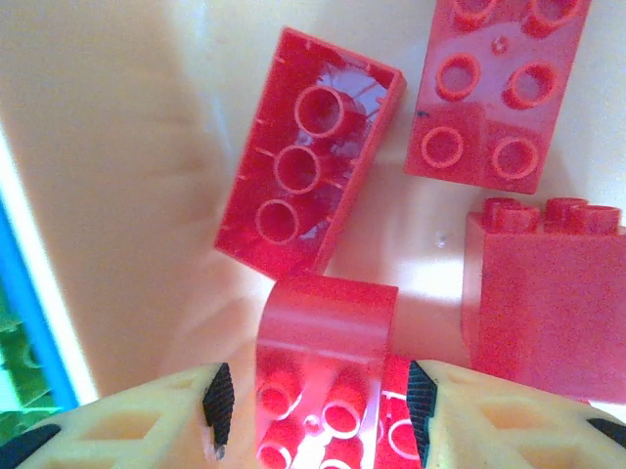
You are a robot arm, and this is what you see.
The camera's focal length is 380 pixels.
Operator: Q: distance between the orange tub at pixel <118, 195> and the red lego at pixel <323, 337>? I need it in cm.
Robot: approximately 6.5 centimeters
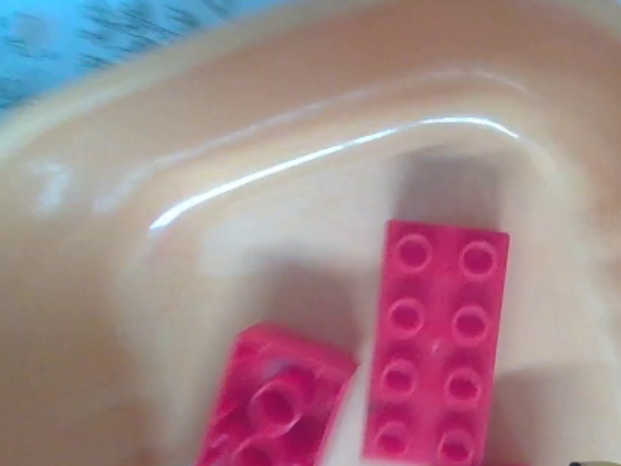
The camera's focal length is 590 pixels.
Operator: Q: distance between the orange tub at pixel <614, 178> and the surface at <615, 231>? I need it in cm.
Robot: approximately 1.7 centimeters
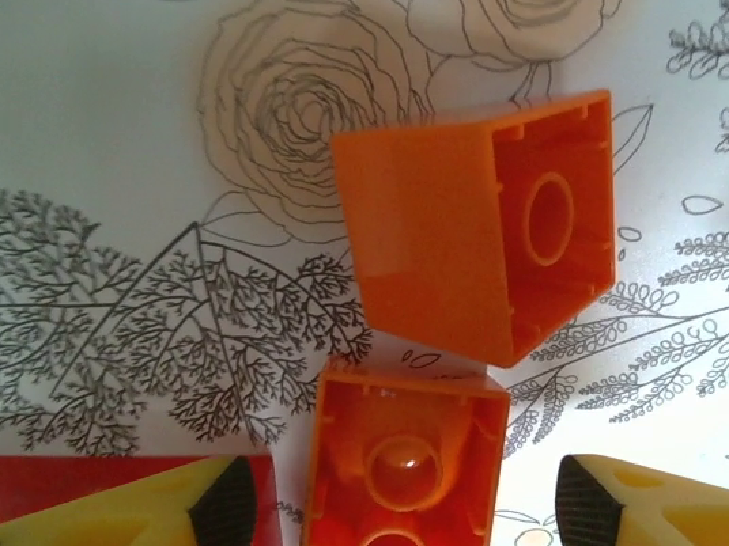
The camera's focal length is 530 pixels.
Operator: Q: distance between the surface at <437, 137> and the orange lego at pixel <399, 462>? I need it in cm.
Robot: approximately 5.6 centimeters
